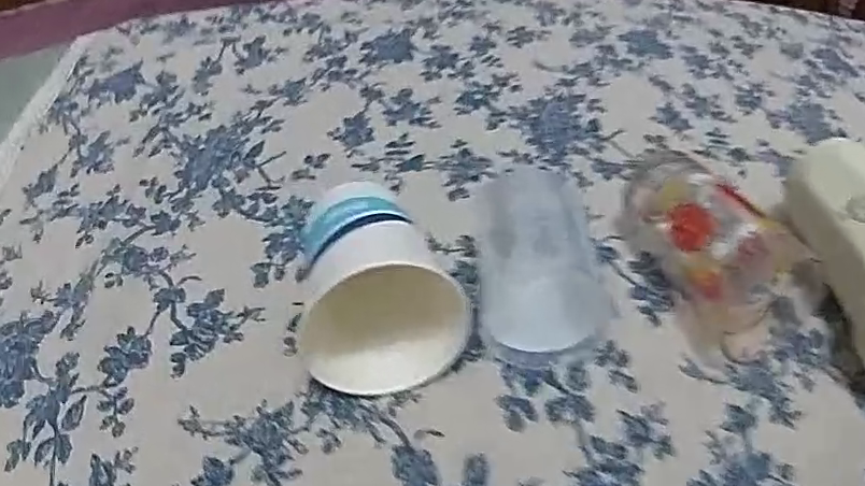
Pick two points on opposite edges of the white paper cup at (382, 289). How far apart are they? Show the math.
Physical span ≈ 6.2 cm
Edges: (306, 287), (462, 292)
Span in pixels = √((462 - 306)² + (292 - 287)²) = 156 px
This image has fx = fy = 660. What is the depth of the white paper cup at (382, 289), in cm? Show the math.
Depth = focal length × physical span / span in pixels = 660 × 6.2 / 156 = 26.2 cm
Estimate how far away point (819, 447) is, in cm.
25.4
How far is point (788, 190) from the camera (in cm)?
32.5
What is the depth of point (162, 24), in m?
0.598
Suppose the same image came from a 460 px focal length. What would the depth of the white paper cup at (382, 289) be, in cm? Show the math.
Depth = focal length × physical span / span in pixels = 460 × 6.2 / 156 = 18.3 cm
